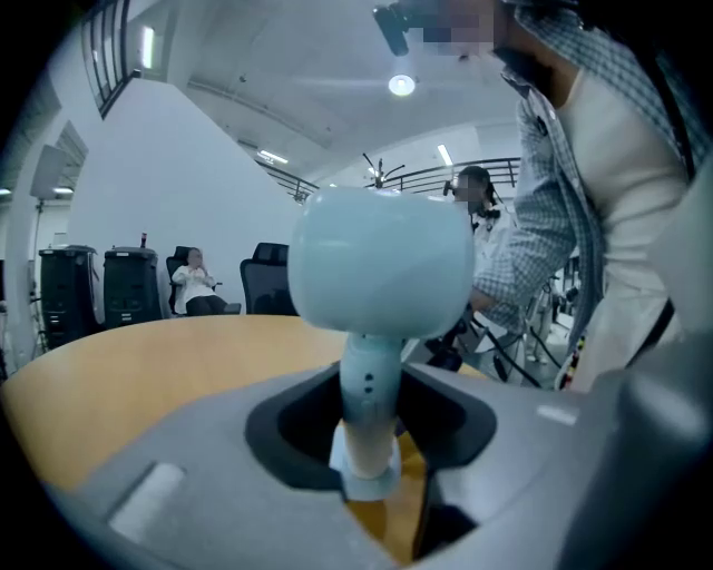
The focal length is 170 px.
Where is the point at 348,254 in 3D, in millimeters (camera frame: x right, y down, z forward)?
(-5, -12, 66)

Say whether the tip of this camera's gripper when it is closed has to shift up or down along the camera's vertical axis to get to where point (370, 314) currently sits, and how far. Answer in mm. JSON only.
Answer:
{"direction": "up", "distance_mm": 40}

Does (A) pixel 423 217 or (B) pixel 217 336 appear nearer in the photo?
(A) pixel 423 217

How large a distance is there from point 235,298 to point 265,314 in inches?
56.07

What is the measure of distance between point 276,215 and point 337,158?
401.1 centimetres

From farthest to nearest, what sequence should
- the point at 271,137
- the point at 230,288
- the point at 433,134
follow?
the point at 271,137, the point at 433,134, the point at 230,288

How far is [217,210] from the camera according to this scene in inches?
68.45

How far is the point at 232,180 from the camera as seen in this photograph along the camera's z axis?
179.5 cm

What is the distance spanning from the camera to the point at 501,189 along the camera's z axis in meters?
2.516

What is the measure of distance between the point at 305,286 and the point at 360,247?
30 mm

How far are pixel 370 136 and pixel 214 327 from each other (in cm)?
574.9

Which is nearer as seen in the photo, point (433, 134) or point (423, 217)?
point (423, 217)

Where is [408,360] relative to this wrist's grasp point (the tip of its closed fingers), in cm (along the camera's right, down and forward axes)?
(4.5, 3.3, 6.6)

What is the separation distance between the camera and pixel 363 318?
0.074 m

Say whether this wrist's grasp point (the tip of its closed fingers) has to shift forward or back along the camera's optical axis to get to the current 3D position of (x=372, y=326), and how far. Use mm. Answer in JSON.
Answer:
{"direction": "back", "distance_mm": 35}

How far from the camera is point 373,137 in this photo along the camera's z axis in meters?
3.986

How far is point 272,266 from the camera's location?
1170mm

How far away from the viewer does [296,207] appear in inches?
109.79

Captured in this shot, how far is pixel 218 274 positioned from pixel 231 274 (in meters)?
0.171

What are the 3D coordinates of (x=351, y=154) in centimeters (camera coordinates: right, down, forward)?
(-33.1, -424.9, 466.8)

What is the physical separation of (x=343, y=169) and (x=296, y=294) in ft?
21.661

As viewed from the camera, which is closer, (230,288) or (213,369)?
(213,369)

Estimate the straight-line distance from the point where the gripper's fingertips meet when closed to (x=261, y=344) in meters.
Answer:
0.392

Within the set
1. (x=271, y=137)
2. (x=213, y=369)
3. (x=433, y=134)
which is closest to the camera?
(x=213, y=369)

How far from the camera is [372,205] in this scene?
0.067 m

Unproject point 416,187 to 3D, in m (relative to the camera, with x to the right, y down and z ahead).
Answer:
(1.536, -2.735, 4.240)

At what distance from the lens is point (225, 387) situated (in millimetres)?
202
